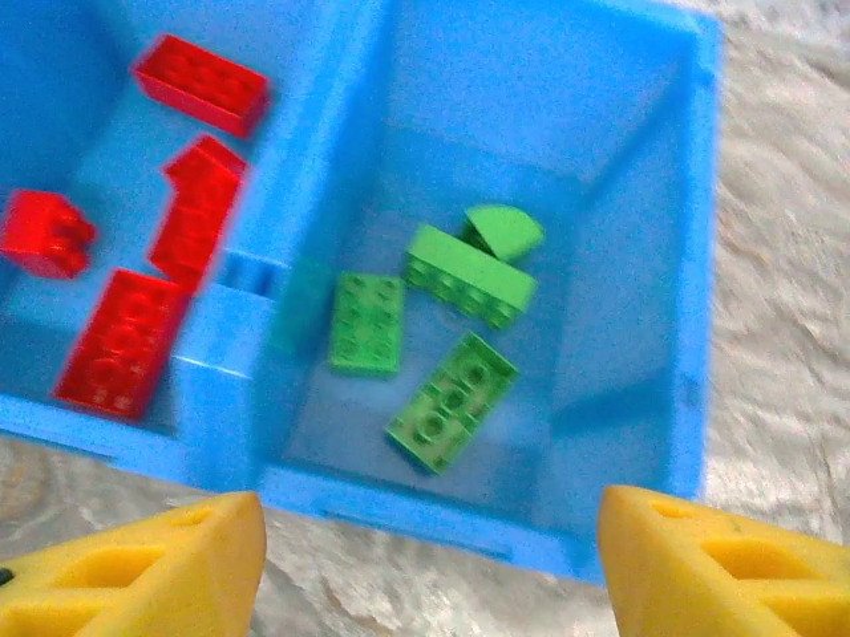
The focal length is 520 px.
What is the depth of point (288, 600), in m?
0.23
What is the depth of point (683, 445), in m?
0.16
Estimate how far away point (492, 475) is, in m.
0.26
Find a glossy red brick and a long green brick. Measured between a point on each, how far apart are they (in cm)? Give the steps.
Glossy red brick: at (120, 357), depth ≈ 23.1 cm
Long green brick: at (470, 279), depth ≈ 25.4 cm
Gap in the image plane ≈ 16.3 cm
Depth gap = 25.4 − 23.1 = 2.3 cm
Straight-line distance = √(gap in the image plane² + depth gap²) = √(16.3² + 2.3²) = 16.5 cm
